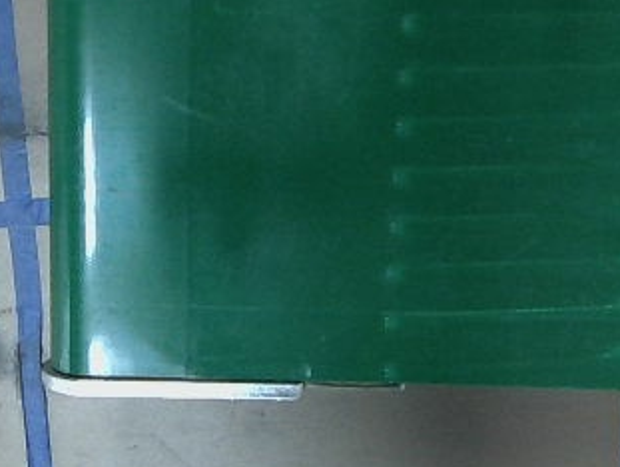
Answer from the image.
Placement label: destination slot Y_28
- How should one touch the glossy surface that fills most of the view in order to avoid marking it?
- It should be touched gently with a soft, clean contact surface, keeping sharp or abrasive edges away from it.
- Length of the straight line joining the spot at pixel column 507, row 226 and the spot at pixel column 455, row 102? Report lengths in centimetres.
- Roughly 4.2 cm in a straight line.
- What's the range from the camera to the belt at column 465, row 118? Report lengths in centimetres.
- About 28.0 cm from the camera.
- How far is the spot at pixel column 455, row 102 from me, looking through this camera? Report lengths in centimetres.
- Approximately 27.8 cm.
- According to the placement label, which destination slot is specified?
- Slot Y_28.
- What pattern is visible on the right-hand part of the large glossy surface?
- It shows a series of faint, roughly parallel horizontal lines, with small marks at their left ends.
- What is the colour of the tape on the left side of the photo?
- The tape is blue.
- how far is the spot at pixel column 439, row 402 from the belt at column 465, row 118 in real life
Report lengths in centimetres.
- Approximately 13.9 cm.
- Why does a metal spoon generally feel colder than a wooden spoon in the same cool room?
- Metal conducts heat away from the hand more quickly than wood does.
